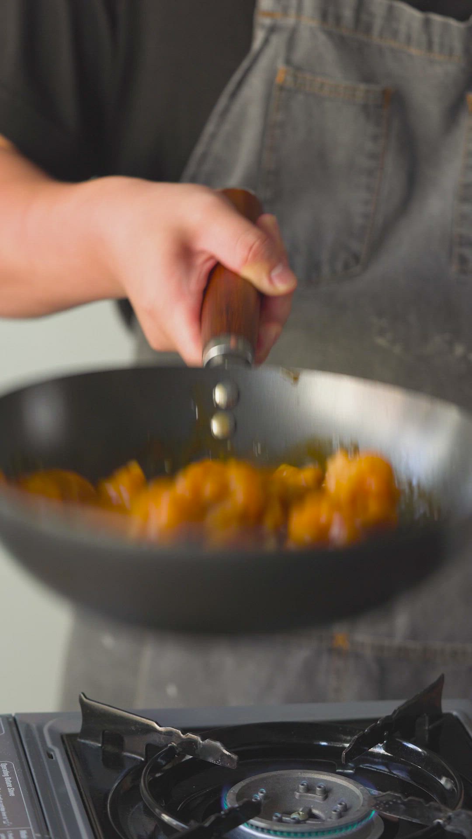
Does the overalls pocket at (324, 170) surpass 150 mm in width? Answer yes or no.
no

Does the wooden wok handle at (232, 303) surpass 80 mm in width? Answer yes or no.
no

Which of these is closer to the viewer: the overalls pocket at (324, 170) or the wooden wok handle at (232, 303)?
wooden wok handle

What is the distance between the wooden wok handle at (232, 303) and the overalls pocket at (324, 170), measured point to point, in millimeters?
340

